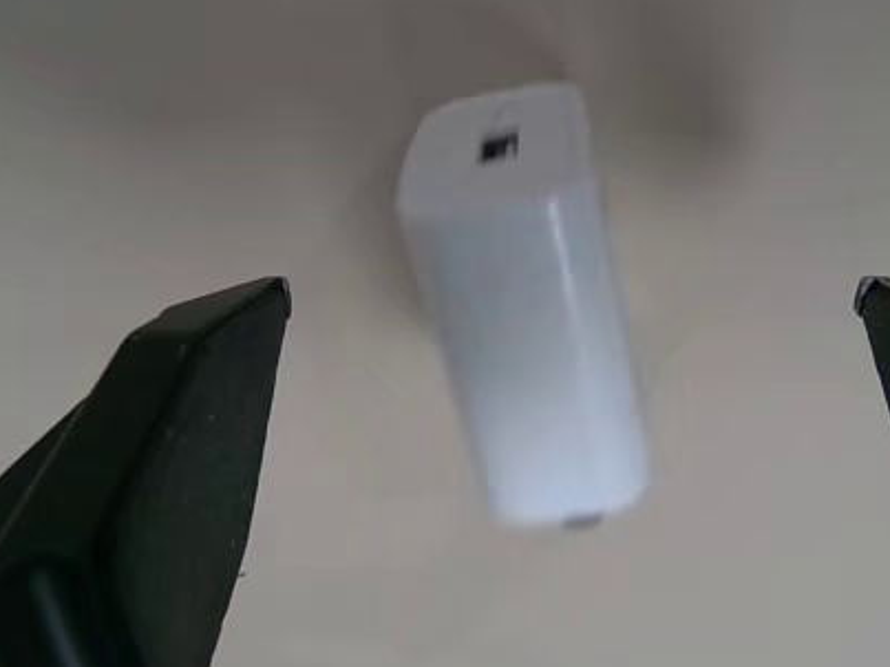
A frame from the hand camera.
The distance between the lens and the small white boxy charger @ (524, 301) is 10cm.
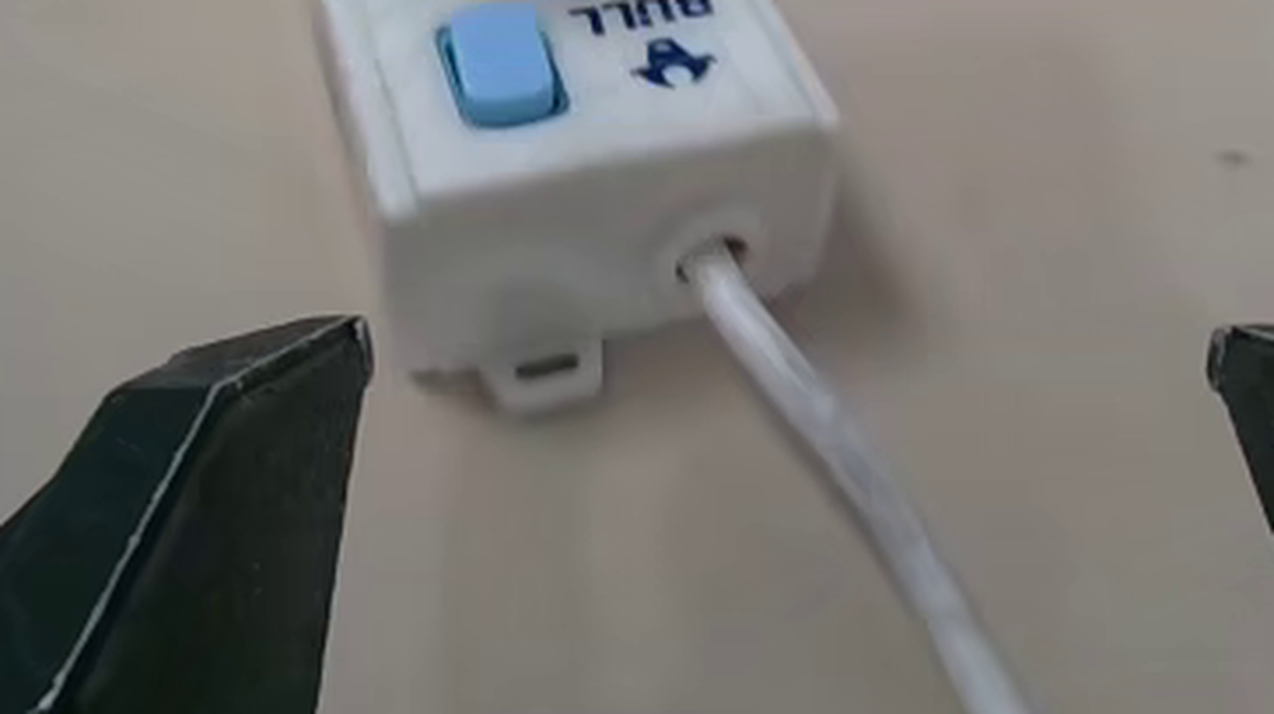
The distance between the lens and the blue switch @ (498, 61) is 17cm.
